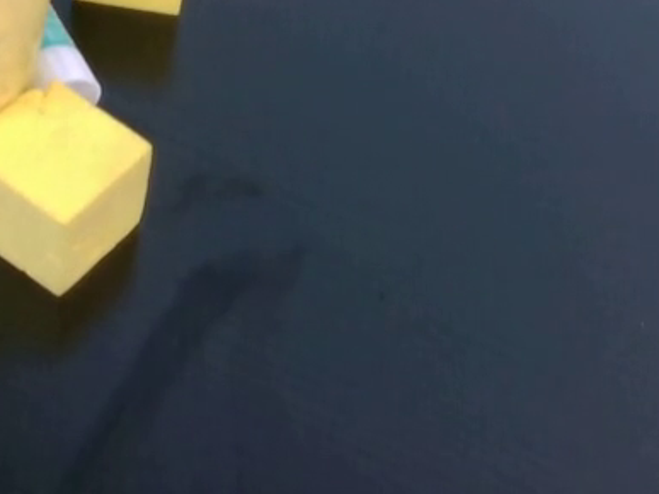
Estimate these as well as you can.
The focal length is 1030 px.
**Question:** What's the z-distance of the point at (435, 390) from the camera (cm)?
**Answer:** Around 29.6 centimetres

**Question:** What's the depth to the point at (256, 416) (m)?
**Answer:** Around 0.274 metres

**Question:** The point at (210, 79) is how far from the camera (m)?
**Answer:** Around 0.345 metres

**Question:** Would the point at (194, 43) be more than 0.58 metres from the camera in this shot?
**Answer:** No

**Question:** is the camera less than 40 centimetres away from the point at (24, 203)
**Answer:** Yes

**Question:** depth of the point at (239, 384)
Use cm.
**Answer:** Around 27.9 centimetres

